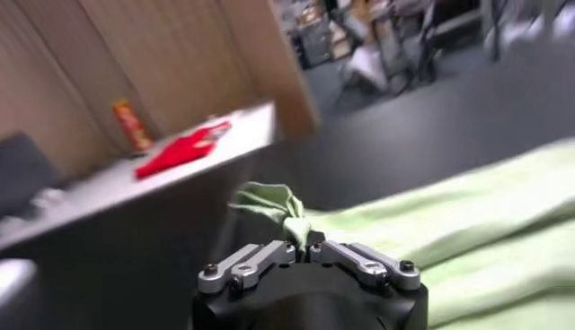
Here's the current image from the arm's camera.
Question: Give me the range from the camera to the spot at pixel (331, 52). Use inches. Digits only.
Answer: 224.8

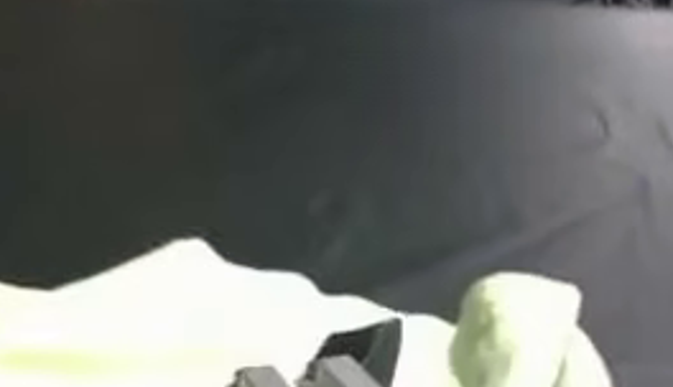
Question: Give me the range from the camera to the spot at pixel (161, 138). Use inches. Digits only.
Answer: 16.3

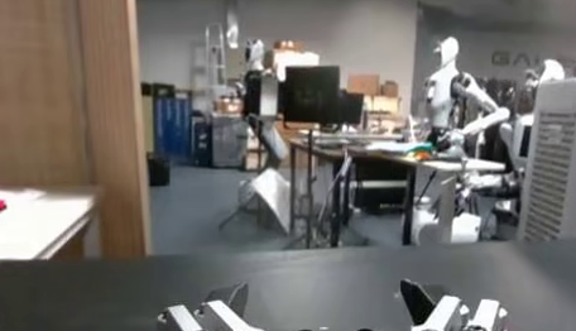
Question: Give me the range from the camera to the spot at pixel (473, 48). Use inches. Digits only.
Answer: 278.1

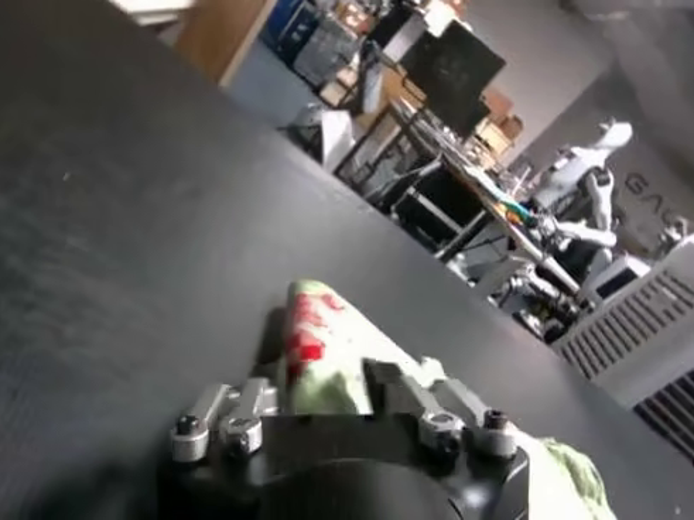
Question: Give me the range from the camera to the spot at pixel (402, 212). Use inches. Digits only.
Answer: 165.3

